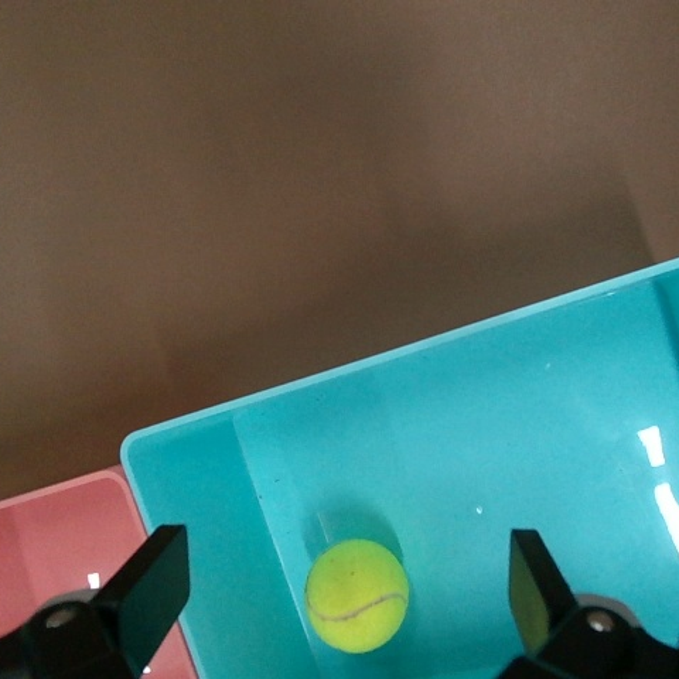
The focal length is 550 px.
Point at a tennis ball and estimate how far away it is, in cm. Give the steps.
Location: (355, 596)
Endpoints: (304, 596), (409, 596)
Span in the image = 409 - 304 = 105 px
Real span ≈ 6.4 cm
Distance = focal length · real span / span in the image = 550 · 6.4 / 105 = 33.5 cm
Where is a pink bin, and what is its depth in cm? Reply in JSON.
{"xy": [19, 566], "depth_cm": 44.8}
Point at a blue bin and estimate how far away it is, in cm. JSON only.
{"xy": [542, 425], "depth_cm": 34.1}
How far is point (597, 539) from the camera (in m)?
0.34
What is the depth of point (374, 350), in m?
0.36
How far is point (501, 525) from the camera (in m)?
0.35
